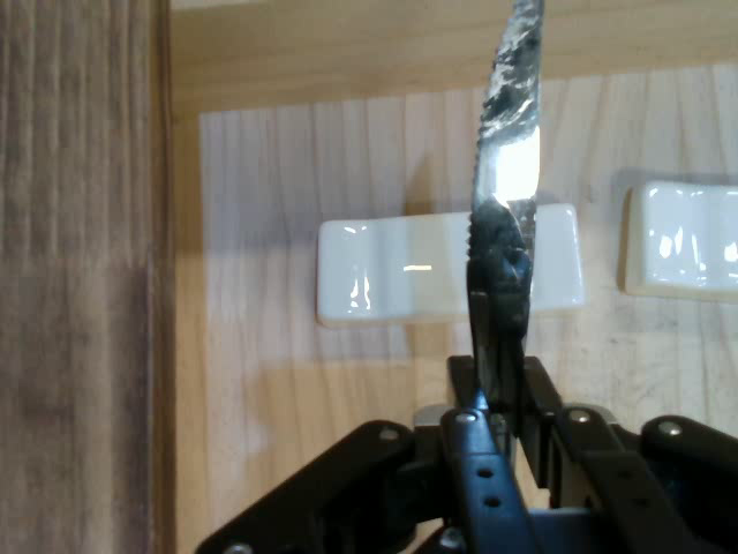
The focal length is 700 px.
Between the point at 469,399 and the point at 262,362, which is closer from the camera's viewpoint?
the point at 469,399

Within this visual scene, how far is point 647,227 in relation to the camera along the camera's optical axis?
27.2 cm

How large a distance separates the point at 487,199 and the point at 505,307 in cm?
2.6

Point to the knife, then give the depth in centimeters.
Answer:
(504, 173), 16.2 centimeters

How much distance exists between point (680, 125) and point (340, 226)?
14.6 centimetres

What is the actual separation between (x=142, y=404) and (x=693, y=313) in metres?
0.212

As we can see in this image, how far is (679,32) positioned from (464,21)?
0.282 feet

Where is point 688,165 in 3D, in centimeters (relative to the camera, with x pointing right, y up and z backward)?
(13.1, 4.5, -28.8)

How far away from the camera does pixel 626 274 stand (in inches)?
11.08

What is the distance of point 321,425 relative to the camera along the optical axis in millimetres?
295

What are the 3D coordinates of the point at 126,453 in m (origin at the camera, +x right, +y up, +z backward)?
(-0.066, -0.048, -0.191)

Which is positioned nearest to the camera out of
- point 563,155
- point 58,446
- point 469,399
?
point 469,399

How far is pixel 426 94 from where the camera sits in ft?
1.000

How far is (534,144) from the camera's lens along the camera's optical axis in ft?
0.526

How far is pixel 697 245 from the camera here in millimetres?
268

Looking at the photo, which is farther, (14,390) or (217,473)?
(217,473)

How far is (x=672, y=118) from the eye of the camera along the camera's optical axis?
0.956 feet

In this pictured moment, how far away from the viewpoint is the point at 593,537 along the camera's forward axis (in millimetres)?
103
